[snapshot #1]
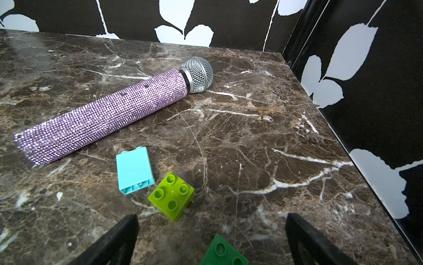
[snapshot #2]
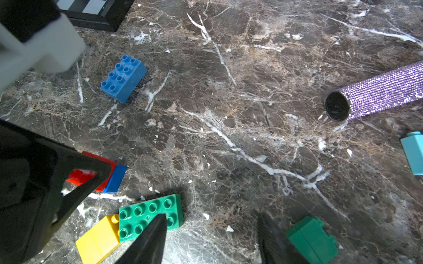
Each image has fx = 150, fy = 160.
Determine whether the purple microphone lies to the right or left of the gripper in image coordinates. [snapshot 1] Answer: Left
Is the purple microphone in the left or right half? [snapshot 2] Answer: Right
